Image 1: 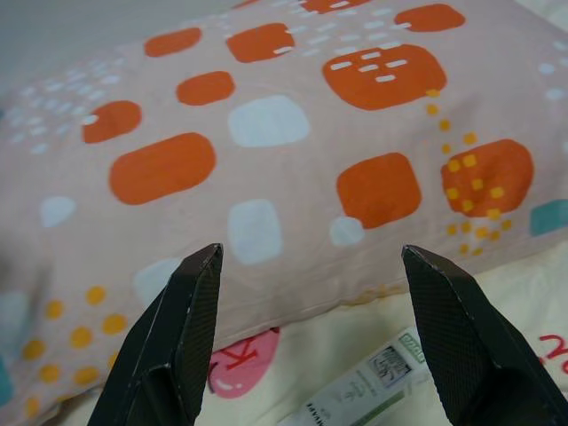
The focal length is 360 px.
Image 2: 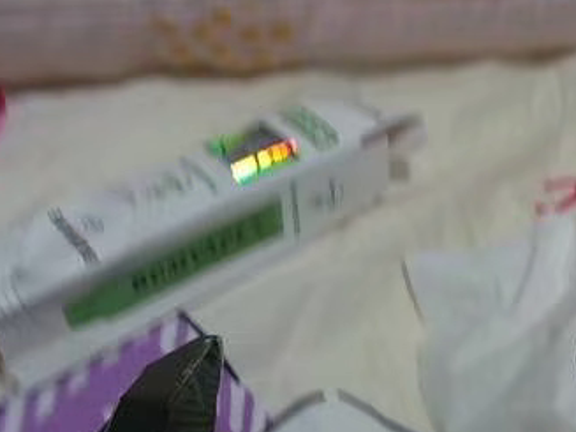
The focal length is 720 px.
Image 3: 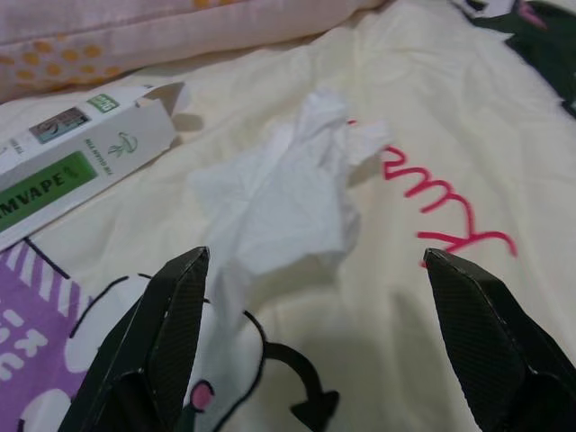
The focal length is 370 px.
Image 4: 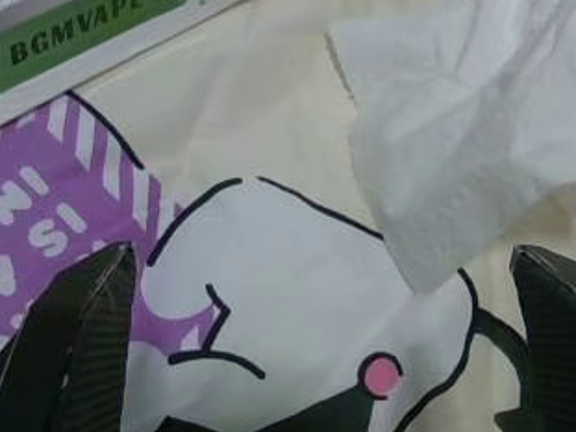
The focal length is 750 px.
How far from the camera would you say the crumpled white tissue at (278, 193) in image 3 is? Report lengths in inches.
About 5.2 inches
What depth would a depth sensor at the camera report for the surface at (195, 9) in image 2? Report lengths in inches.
About 10.1 inches
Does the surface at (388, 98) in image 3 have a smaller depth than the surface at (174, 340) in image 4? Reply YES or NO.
NO
